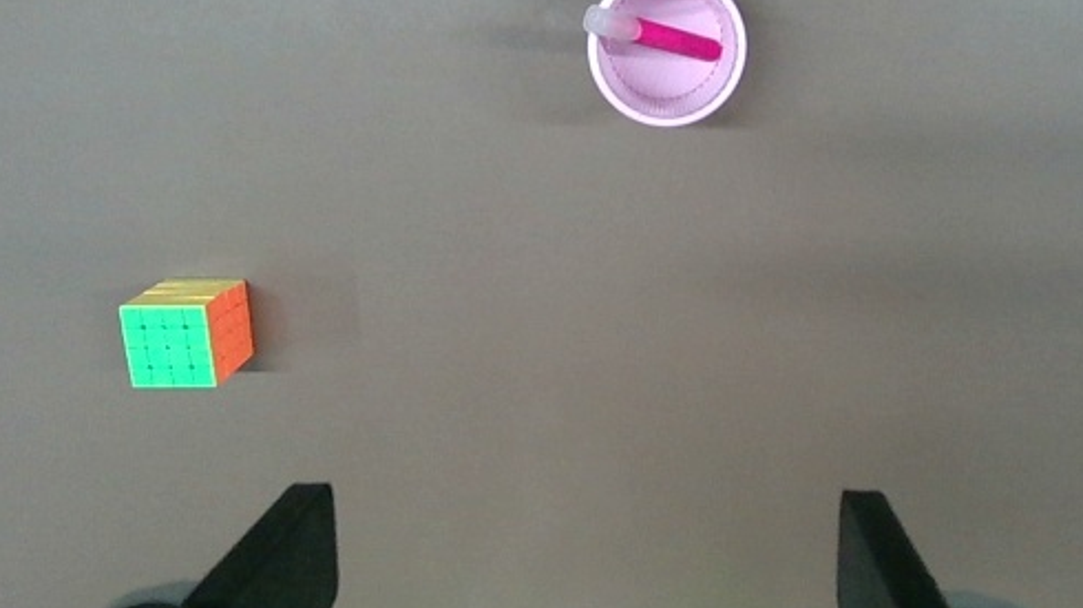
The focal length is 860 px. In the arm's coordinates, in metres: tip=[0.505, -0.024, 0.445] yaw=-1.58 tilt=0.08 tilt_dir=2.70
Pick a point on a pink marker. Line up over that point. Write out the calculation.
Pink marker: pixel (613, 25)
Going straight down, the gripper lands at: (648, 201)
Gap right in the picture ≈ -0.014 m
Gap up in the picture ≈ 0.116 m
Picture right, in the arm's axes = (cos(yaw), sin(yaw)) = (cos(-1.58), sin(-1.58)) = (-0.009, -1.000)
Picture up, in the arm's axes = (-sin(yaw), cos(yaw)) = (1.000, -0.009)
Move = gap right × picture right + gap up × picture up = -0.014 × (-0.009, -1.000) + 0.116 × (1.000, -0.009) = (0.116, 0.013) m
Goal = tip + move = (0.505, -0.024) + (0.116, 0.013) = (0.621, -0.011) m
Length of the move = √(0.116² + 0.013²) = 0.117 m
Lined up already (within 0.02 m)? 0.117 ≥ 0.02, so no
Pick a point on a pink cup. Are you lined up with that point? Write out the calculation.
Pink cup: pixel (661, 87)
Going straight down, the gripper lands at: (648, 201)
Gap right in the picture ≈ 0.011 m
Gap up in the picture ≈ 0.080 m
Picture right, in the arm's axes = (cos(yaw), sin(yaw)) = (cos(-1.58), sin(-1.58)) = (-0.009, -1.000)
Picture up, in the arm's axes = (-sin(yaw), cos(yaw)) = (1.000, -0.009)
Move = gap right × picture right + gap up × picture up = 0.011 × (-0.009, -1.000) + 0.080 × (1.000, -0.009) = (0.080, -0.012) m
Goal = tip + move = (0.505, -0.024) + (0.080, -0.012) = (0.585, -0.036) m
Length of the move = √(0.080² + (-0.012)²) = 0.081 m
Lined up (within 0.02 m)? 0.081 ≥ 0.02, so no
